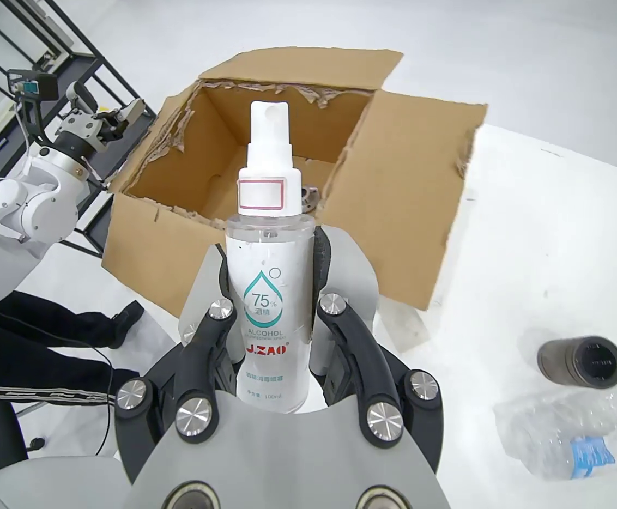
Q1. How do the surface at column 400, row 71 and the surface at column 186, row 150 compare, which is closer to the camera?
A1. The surface at column 186, row 150.

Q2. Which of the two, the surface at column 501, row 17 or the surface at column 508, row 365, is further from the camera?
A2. The surface at column 501, row 17.

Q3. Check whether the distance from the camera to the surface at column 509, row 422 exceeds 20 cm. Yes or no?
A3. Yes.

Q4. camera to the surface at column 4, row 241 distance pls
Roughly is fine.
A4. 33 cm.

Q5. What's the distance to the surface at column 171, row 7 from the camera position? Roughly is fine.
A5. 243 cm.

